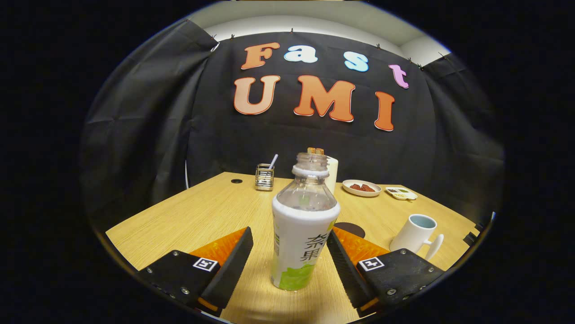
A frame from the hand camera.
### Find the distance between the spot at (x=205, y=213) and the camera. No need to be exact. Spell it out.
three hundred twenty-eight millimetres

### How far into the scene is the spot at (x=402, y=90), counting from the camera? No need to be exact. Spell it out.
seven hundred four millimetres

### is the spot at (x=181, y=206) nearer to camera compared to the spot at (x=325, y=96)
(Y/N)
Y

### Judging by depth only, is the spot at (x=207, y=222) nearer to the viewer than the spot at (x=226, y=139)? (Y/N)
Y

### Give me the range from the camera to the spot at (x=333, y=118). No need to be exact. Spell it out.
seven hundred fifty-one millimetres

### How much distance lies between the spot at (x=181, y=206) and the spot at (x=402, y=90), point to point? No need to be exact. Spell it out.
one thousand four hundred fifty-six millimetres

